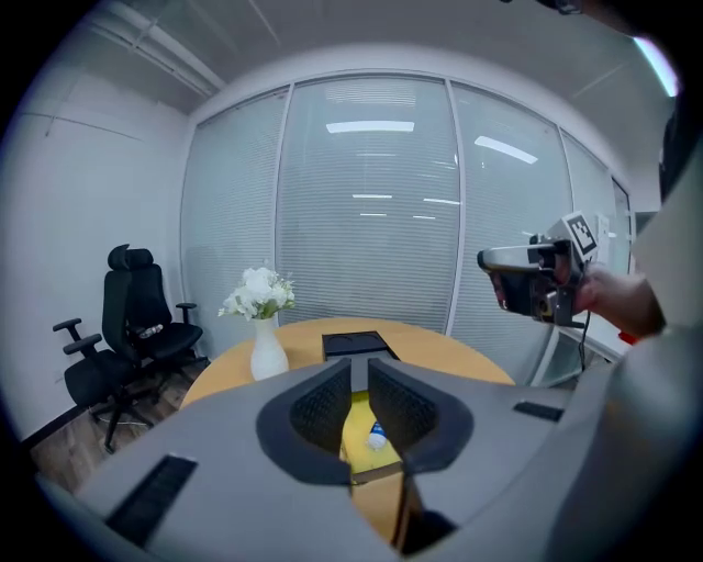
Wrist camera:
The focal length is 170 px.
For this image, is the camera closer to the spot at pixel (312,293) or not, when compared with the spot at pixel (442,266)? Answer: no
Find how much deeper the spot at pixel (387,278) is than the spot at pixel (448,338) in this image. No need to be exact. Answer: ~9 inches
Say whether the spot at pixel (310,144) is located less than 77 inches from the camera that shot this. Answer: yes
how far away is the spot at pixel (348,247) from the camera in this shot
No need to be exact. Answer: ~37 inches
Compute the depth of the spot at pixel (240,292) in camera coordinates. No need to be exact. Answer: ~12 inches
